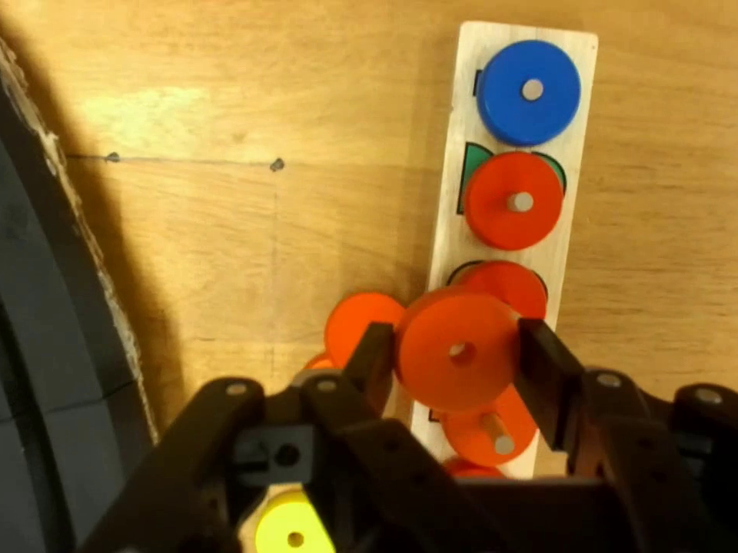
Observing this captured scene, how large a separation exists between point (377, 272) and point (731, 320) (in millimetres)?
152

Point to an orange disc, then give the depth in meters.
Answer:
(457, 365), 0.159 meters

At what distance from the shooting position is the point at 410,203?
23.6cm

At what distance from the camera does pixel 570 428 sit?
0.449 ft

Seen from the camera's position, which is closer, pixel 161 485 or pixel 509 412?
pixel 161 485

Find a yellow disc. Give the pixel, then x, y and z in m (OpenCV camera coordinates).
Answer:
(295,529), at (-0.032, 0.109, 0.241)

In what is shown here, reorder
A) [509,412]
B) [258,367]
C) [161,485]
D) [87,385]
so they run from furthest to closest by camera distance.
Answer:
[258,367] > [509,412] > [87,385] > [161,485]

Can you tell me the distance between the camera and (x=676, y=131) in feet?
0.771

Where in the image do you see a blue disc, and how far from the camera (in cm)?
[525, 122], 21.1 cm

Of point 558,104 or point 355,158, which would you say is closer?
point 558,104

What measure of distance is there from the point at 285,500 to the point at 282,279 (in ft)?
0.311

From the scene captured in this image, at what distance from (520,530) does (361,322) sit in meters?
0.145

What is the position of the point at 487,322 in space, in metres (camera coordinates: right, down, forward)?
(0.033, 0.013, 0.157)

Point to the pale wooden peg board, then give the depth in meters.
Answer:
[452, 246], 0.226 meters

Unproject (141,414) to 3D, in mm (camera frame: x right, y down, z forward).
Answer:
(-84, 51, 206)

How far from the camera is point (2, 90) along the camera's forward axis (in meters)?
0.196

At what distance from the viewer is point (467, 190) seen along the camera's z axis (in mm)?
215

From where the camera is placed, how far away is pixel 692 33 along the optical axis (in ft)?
0.755

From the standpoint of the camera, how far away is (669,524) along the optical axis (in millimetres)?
77

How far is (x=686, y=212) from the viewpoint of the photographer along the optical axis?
0.239 meters

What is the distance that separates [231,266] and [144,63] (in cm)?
8.9
